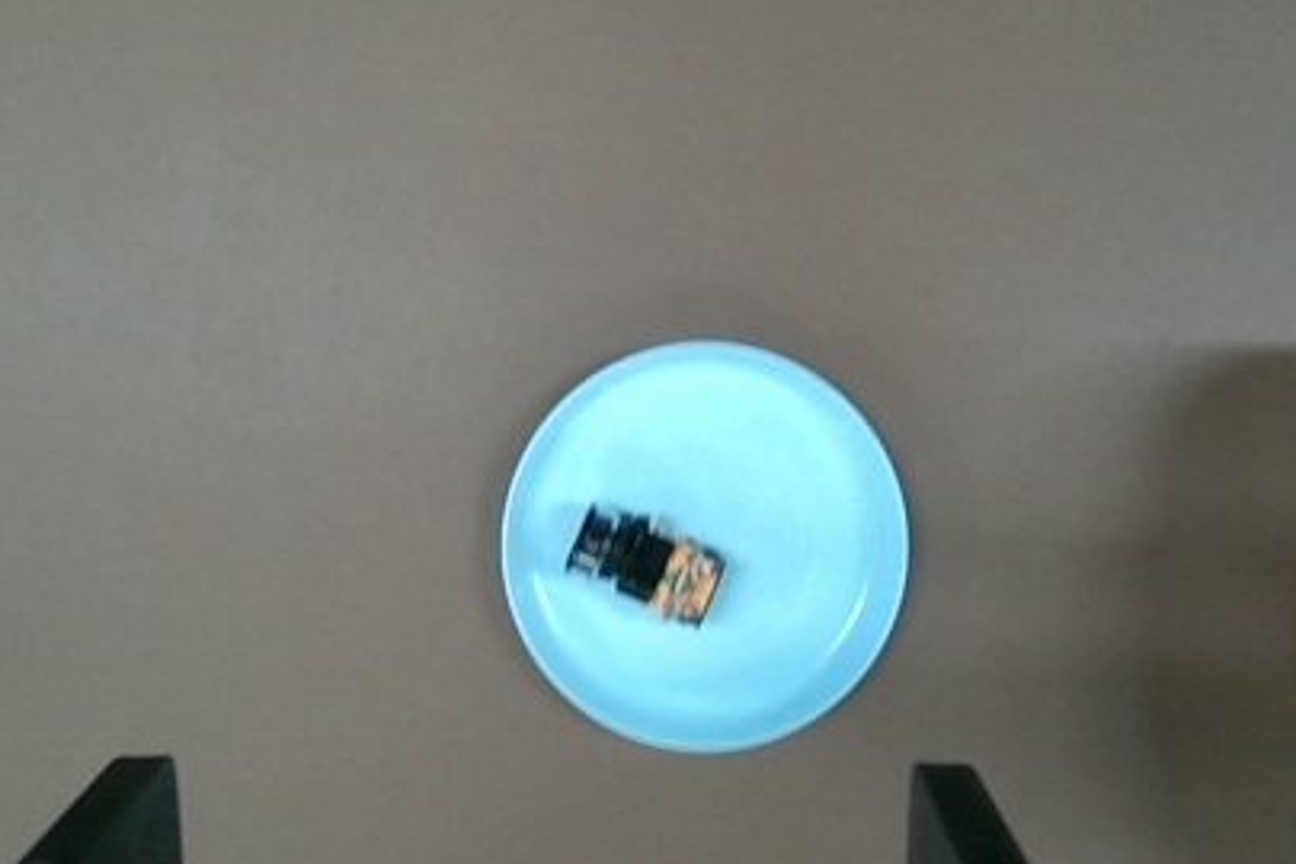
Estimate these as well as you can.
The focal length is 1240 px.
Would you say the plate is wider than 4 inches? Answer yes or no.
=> yes
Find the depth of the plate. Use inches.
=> 22.8
